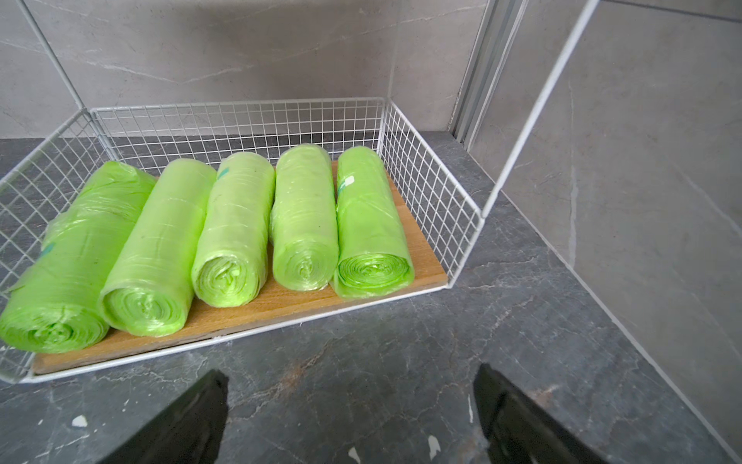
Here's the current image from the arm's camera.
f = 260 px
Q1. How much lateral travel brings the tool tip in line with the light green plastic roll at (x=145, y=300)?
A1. Left: 12.6 centimetres

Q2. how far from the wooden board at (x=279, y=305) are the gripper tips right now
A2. Approx. 11.6 centimetres

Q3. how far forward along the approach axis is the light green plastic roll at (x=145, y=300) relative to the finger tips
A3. Approx. 5.7 centimetres

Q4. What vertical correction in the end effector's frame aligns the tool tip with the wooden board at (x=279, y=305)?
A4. Down: 4.5 centimetres

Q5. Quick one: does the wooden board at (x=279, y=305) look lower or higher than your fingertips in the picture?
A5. Higher

